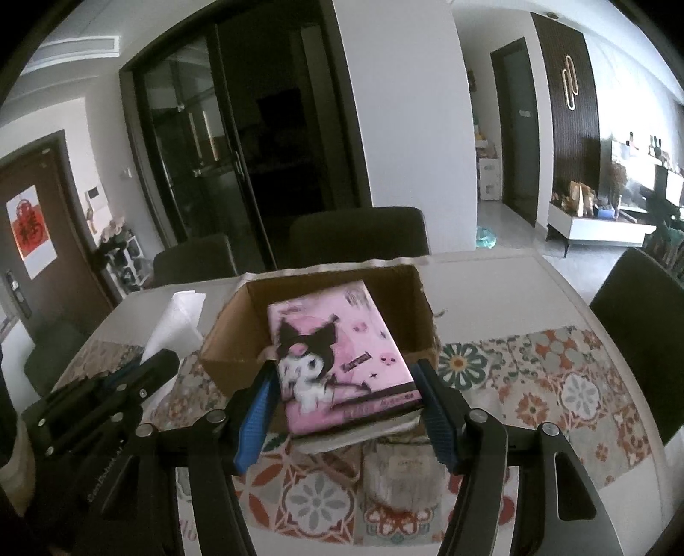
Prompt: dist the pink tissue pack near (343, 371) to the brown cardboard box near (238, 336), in cm? A rough figure will do.
Response: 26 cm

Prompt: Tell me if the pink tissue pack near (343, 371) would slide into a 7 cm opening without touching the sides.
Response: yes

